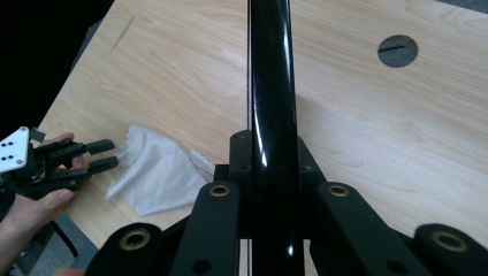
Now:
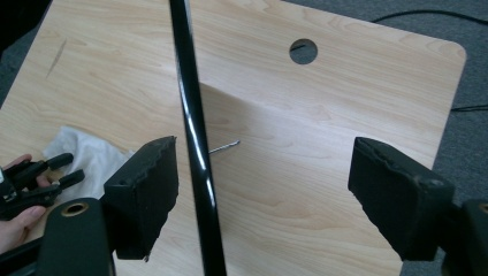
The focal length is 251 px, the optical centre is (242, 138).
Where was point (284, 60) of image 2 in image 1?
[370, 59]
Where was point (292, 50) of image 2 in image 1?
[383, 47]
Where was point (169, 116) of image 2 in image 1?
[222, 108]
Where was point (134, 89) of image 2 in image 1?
[190, 73]
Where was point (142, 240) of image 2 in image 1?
on the gripper
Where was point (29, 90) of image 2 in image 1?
[94, 62]
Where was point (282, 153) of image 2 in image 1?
[348, 174]
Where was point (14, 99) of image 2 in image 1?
[80, 70]
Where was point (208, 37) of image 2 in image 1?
hidden
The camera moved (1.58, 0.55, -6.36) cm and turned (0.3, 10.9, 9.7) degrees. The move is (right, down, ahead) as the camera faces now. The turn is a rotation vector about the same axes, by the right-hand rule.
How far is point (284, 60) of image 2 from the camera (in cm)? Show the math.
Match in image 1: (370, 59)
Lens distortion: small
Corrected for the turn = (370, 59) rotated by (-0.3, -10.9, -9.7) degrees = (301, 51)
Shift in x = 301 - 284 = 17 px
Pixels from centre = 301 - 242 = 59 px
Depth = (focal length * move right - pixels from centre * move ahead) / shift = (251 * 1.58 - 59 * (-6.36)) / 17 = (396.58 - (-375.24)) / 17 = 771.82 / 17 = 45.4 cm
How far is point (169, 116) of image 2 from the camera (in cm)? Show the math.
Match in image 1: (222, 108)
Lens distortion: small
Corrected for the turn = (222, 108) rotated by (-0.3, -10.9, -9.7) degrees = (168, 116)
Shift in x = 168 - 169 = -1 px, too small to triangulate
Estimated depth: about 46.3 cm
